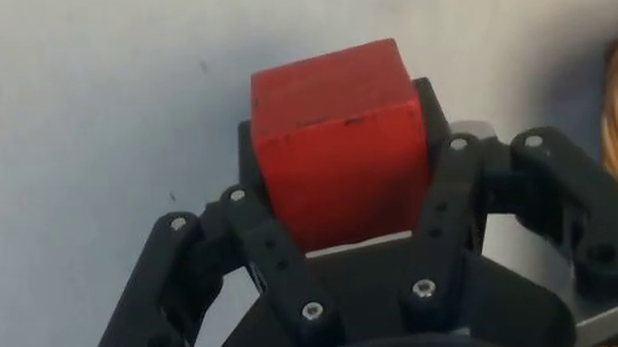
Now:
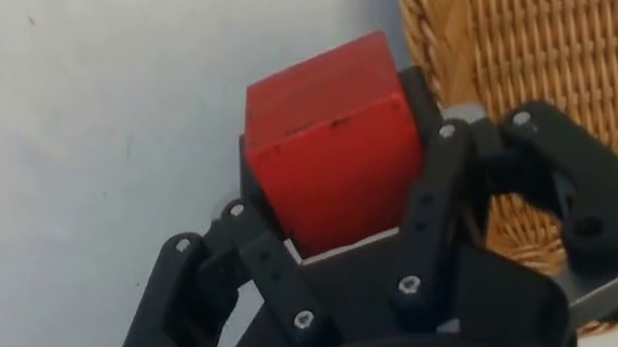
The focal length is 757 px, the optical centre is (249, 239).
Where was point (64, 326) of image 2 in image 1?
out of view
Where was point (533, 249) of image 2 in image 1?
out of view
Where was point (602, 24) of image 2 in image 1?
out of view
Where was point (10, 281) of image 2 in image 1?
out of view
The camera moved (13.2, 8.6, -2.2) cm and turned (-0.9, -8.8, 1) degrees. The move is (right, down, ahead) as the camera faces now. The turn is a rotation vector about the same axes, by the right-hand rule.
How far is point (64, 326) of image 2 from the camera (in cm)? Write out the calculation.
In image 1: out of view, so can't triangulate
Depth: about 52.0 cm
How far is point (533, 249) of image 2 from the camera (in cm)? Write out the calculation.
In image 1: out of view, so can't triangulate
Depth: about 43.5 cm
